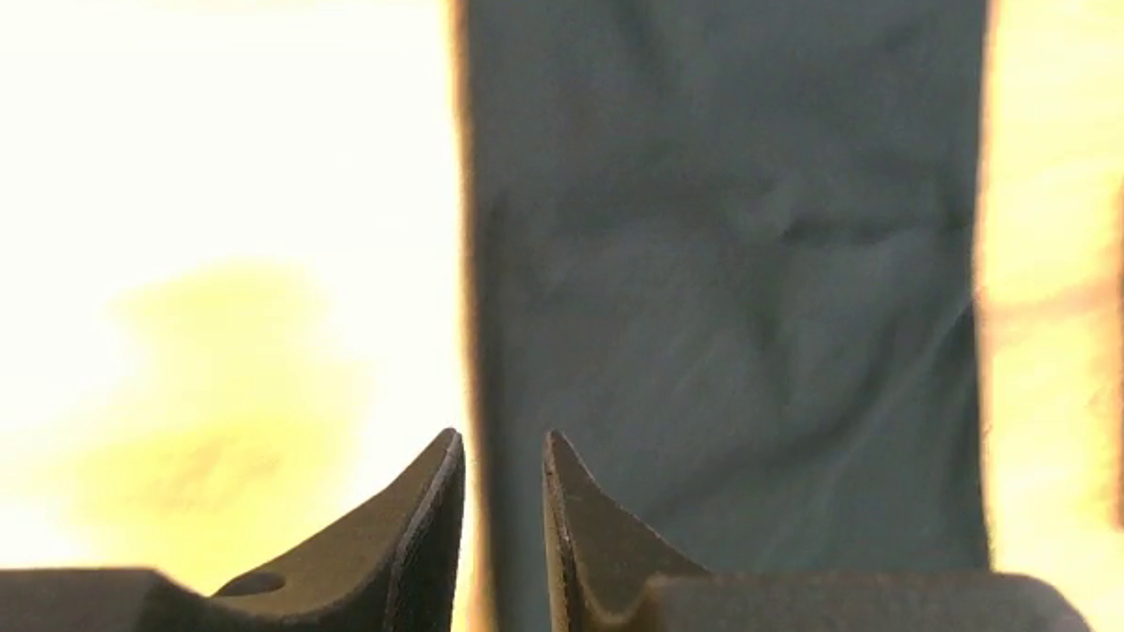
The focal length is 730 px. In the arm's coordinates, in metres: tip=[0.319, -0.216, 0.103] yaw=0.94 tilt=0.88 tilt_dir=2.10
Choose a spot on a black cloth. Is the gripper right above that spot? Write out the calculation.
Black cloth: pixel (722, 88)
Going straight down, the gripper lands at: (386, 390)
Gap right in the image ~ 0.127 m
Gap up in the image ~ 0.105 m
Image right, in the arm's axes = (cos(yaw), sin(yaw)) = (cos(0.94), sin(0.94)) = (0.590, 0.808)
Image up, in the arm's axes = (-sin(yaw), cos(yaw)) = (-0.808, 0.590)
Move = gap right * image right + gap up * image up = 0.127 * (0.590, 0.808) + 0.105 * (-0.808, 0.590) = (-0.010, 0.165) m
Goal = tip + move = (0.319, -0.216) + (-0.010, 0.165) = (0.309, -0.051) m
Distance to move = sqrt((-0.010)**2 + 0.165**2) = 0.165 m
Lined up (within 0.02 m)? 0.165 >= 0.02, so no
